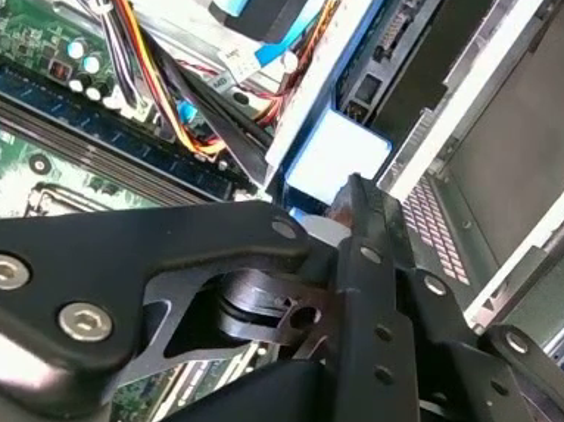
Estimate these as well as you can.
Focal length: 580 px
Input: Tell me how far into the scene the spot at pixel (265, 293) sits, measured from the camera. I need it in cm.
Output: I'd estimate 11 cm.
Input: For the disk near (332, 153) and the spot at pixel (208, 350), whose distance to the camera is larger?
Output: It's the disk near (332, 153).
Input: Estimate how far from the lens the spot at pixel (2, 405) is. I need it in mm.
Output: Around 69 mm.
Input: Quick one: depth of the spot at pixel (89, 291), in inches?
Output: I'd say 3 in.
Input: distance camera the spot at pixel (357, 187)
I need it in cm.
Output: Close to 16 cm.
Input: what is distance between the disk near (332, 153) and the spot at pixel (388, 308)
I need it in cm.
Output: My estimate is 8 cm.
